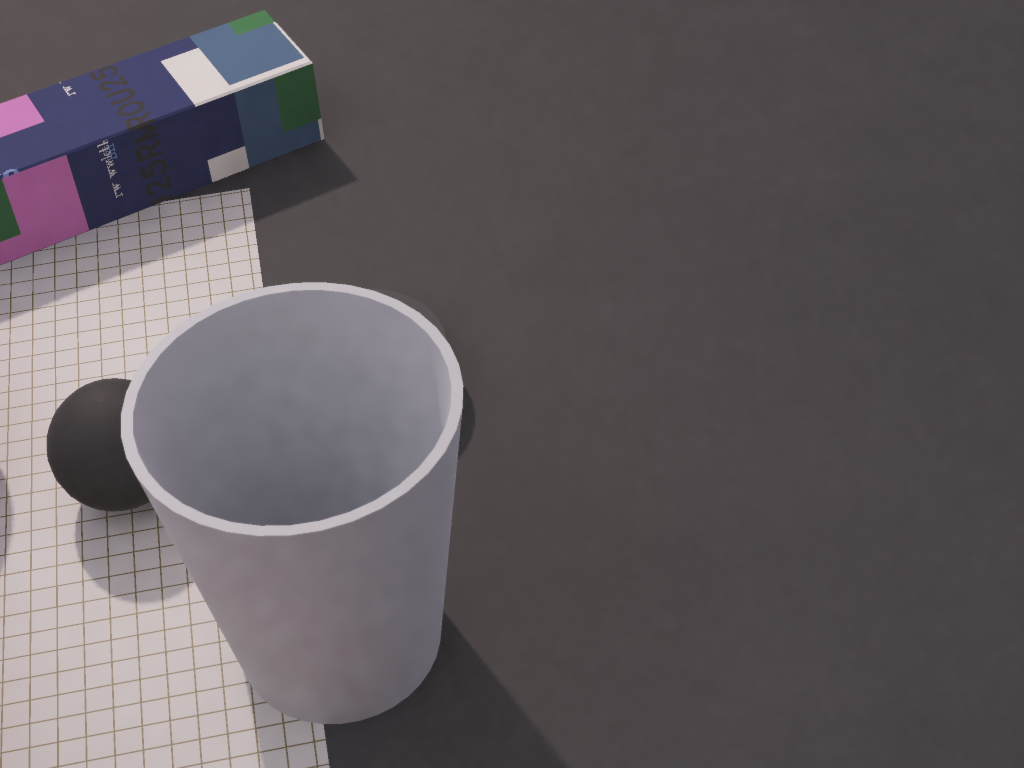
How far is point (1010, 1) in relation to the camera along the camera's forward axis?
27.48 inches

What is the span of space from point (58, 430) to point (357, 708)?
0.131m

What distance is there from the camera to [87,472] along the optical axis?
1.610ft

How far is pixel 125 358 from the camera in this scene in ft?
1.860

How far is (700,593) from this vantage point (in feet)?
1.604

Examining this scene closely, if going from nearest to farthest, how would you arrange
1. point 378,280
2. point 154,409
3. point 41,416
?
point 154,409
point 41,416
point 378,280

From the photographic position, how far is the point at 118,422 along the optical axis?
49.1 cm

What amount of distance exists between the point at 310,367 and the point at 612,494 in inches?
4.69

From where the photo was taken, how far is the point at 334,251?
1.975ft

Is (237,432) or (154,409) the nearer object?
(154,409)

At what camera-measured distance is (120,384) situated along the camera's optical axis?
0.502m

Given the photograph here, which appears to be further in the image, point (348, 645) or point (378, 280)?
point (378, 280)

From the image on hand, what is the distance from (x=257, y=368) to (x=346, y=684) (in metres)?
0.092

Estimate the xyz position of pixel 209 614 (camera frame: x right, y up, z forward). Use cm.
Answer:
(-9.3, -7.1, 49.0)

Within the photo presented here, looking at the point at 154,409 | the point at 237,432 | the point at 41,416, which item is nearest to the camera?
the point at 154,409

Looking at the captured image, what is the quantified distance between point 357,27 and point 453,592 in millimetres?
310

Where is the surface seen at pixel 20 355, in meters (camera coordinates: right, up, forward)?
(-0.176, 0.010, 0.570)

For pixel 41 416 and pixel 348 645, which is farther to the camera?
pixel 41 416

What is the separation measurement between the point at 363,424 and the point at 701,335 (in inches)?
6.08

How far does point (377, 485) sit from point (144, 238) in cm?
19.0

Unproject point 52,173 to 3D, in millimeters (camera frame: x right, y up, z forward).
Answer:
(-170, 78, 589)

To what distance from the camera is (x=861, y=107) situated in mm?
651

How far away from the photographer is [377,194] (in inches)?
24.57
